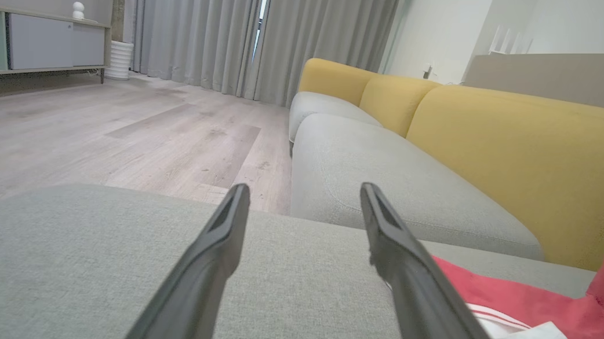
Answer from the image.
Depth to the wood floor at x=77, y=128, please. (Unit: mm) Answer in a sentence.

Seen from the camera, the wood floor at x=77, y=128 lies at a depth of 1425mm.

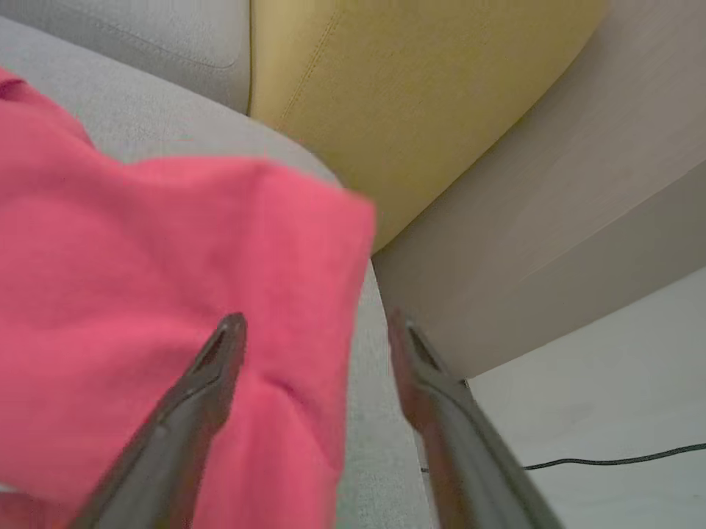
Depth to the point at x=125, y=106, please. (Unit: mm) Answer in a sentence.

Seen from the camera, the point at x=125, y=106 lies at a depth of 277mm.

